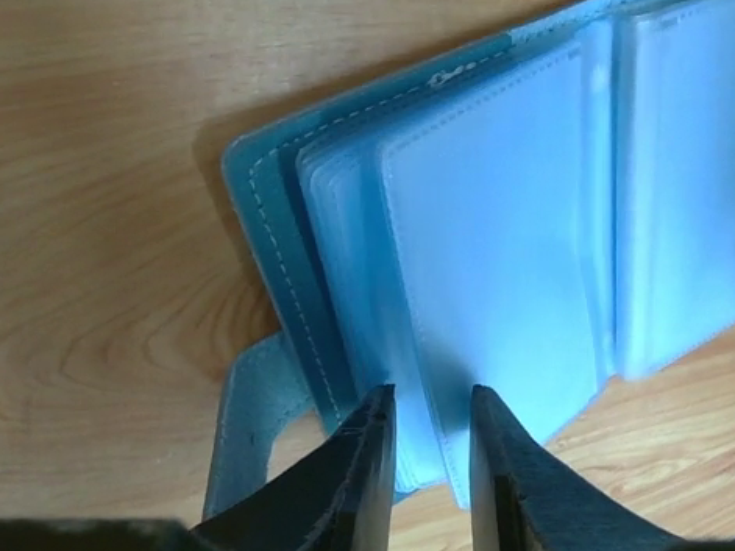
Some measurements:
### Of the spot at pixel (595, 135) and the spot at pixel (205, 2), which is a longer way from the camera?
spot at pixel (595, 135)

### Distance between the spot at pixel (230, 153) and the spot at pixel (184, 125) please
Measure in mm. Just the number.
8

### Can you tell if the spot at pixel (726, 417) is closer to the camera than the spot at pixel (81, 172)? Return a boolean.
false

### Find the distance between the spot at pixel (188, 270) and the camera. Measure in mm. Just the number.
123

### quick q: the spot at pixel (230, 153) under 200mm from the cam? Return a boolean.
true

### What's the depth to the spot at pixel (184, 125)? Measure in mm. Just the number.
113

